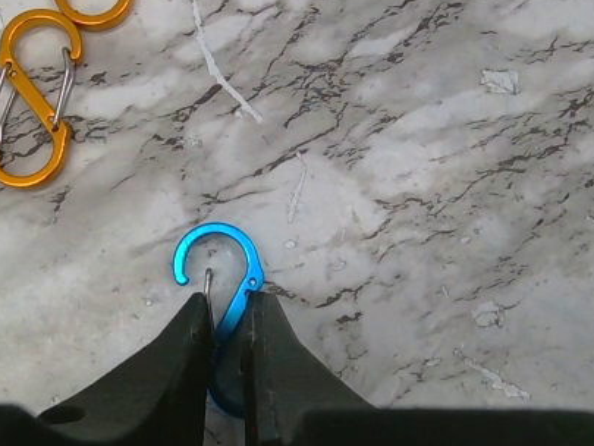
Operator: Is pixel column 165, row 166 less than 30 cm away from where the picture was taken?
Robot: yep
Operator: Tell me the distance from the camera to pixel column 11, row 154. I need it in cm.
Robot: roughly 15.3 cm
Operator: Tell me how far into the scene pixel column 3, row 87 sits, measured from the camera. I need it in cm.
Robot: roughly 15.6 cm
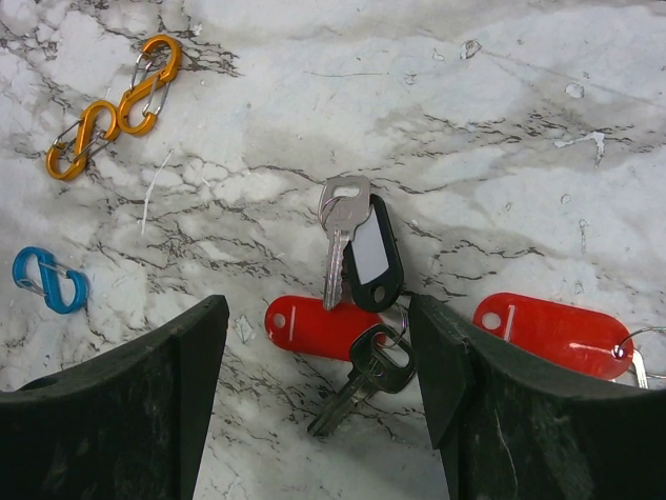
Operator: Is pixel column 477, row 450 less than 6 cm away from where the picture was taken?
Robot: nope
Operator: Tell me the distance from the camera to pixel column 446, row 307. I need it in cm.
Robot: roughly 12.6 cm
Operator: Tell me how far into the scene pixel column 608, row 328 sits, measured from the camera. I need it in cm.
Robot: roughly 13.1 cm
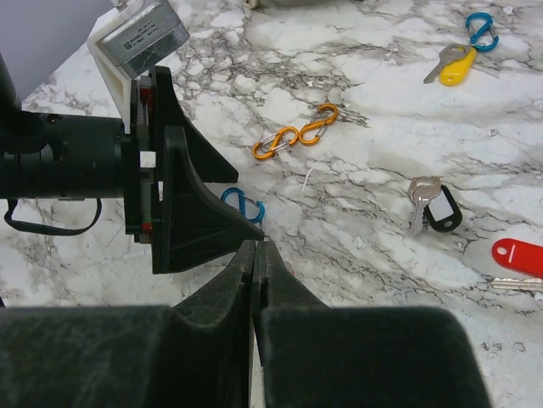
Operator: Is pixel column 450, row 279 less than 36 cm away from where the picture was taken?
Robot: yep
Operator: Tell me the distance from the camera to pixel column 142, row 171. I need it in cm.
Robot: roughly 21.7 cm
Operator: Tell me how far into the scene pixel column 204, row 154 sits, measured from the camera. I need it in cm.
Robot: roughly 30.6 cm
